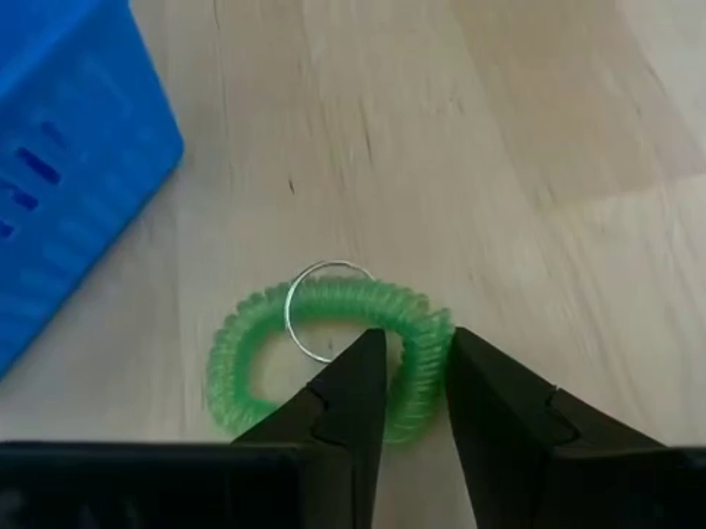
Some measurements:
how far apart the counter located at (564, 162) and the blue tray located at (12, 191)
=> About 5.1 in.
Which is the more faraway one, the surface at (161, 188) or the surface at (86, 420)?
=> My answer is the surface at (161, 188).
In terms of distance from the camera, does the blue tray located at (12, 191) exceed the surface at (574, 134)?
=> no
Which of the counter located at (564, 162) or the surface at (233, 110) is the shorter distance from the camera?
=> The counter located at (564, 162) is closest.
What distance is the surface at (86, 304) from the camera at?
=> Its depth is about 5.2 in.
Need depth of the surface at (540, 372) from the camera.
=> The camera is 4.2 in from the surface at (540, 372).
The surface at (603, 197): less than 2 in from camera?
=> no
